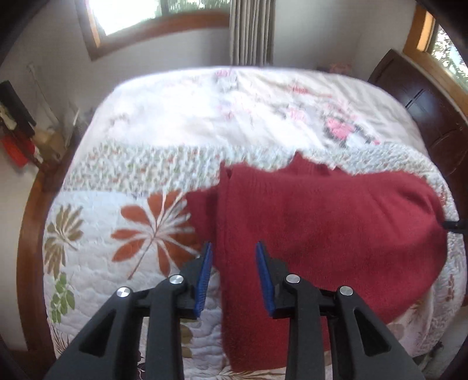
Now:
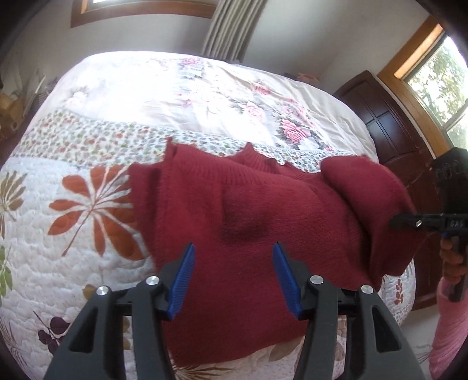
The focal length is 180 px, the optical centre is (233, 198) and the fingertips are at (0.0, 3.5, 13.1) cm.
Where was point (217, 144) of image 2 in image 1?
[267, 157]
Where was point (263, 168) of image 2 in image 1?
[316, 175]
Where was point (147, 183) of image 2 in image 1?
[206, 206]
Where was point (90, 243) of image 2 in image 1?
[155, 267]
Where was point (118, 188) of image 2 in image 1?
[178, 214]
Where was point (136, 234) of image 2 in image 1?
[199, 255]
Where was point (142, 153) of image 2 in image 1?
[196, 176]
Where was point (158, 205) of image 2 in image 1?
[218, 226]
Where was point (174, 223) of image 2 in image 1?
[235, 242]
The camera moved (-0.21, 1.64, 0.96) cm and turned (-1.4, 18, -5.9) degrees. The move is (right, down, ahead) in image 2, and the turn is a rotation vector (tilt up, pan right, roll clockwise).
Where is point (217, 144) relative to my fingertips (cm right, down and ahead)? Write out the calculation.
Same point in image 1: (267, 157)
Lens distortion: small
With the camera's turn undone = (267, 157) rotated by (1.4, -18, 5.9) degrees = (214, 154)
Parallax in y = 154 - 144 = 10 px
Pixels from centre = 154 - 198 = -44 px
Depth = (focal length · move down - pixels from centre · move ahead) / parallax = (180 · 1.64 - (-44) · 0.96) / 10 = (295.2 - (-42.24)) / 10 = 337.44 / 10 = 33.7 cm
Right of the camera ≈ -3.2 cm
Down from the camera ≈ -10.5 cm
Offset = (right, down, depth) - fingertips = (-3.2, -10.5, 33.7) - (0.0, 3.5, 13.1) = (-3.2, -14.0, 20.6) cm
Would the fingertips close on that exact spot? no
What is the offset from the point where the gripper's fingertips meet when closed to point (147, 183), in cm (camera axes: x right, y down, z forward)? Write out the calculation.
Same point in image 1: (206, 206)
Lens distortion: too large to triangulate
Estimated depth ≈ 18.9 cm
Right of the camera ≈ -9.9 cm
Down from the camera ≈ -1.8 cm
Offset = (right, down, depth) - fingertips = (-9.9, -1.8, 18.9) - (0.0, 3.5, 13.1) = (-9.9, -5.3, 5.8) cm
Would the fingertips close on that exact spot? no
